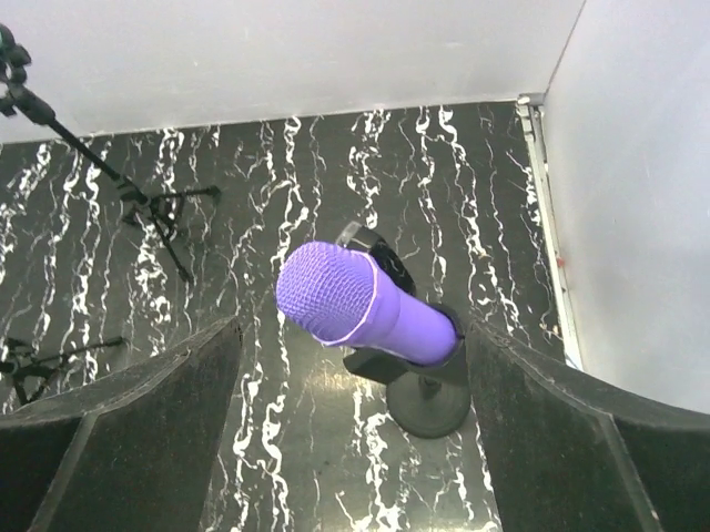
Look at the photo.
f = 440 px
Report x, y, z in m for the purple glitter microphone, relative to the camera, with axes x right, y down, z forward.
(-0.010, 0.009, 0.198)
